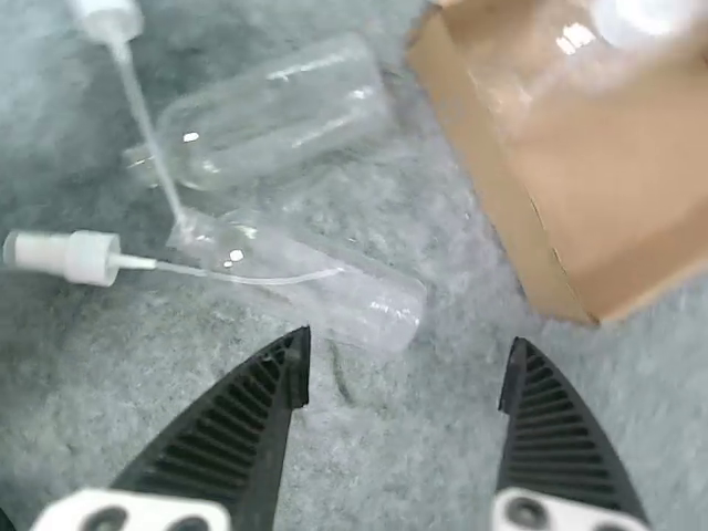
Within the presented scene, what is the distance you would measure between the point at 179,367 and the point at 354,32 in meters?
0.186

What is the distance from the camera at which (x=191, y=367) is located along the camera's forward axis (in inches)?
9.49

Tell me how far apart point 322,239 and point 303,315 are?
39mm

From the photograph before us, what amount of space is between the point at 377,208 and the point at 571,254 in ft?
0.363

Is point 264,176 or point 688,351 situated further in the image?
point 688,351

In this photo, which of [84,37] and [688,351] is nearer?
[84,37]

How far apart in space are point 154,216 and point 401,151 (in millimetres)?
125

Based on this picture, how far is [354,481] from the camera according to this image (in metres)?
0.256

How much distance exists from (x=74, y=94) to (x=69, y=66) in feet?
0.042

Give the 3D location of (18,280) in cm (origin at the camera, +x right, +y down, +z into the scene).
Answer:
(-15.7, 0.6, 22.6)

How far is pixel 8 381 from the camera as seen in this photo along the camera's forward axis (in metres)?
0.228

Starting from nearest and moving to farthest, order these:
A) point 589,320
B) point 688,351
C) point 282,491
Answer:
point 589,320 < point 282,491 < point 688,351

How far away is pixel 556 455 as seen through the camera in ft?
0.289

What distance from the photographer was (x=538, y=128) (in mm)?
270

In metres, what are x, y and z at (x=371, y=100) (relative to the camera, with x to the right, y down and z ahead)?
(0.003, -0.084, 0.253)

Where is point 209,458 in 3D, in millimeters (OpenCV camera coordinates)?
(-27, 34, 88)

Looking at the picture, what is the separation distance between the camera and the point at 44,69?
22.8 cm

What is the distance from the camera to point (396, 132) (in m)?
0.255

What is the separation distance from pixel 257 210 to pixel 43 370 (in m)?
0.122

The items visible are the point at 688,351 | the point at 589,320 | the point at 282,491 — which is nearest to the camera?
the point at 589,320

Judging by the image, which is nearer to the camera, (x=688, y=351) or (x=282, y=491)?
(x=282, y=491)

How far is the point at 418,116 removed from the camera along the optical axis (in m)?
0.257

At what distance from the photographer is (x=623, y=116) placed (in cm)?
28.0
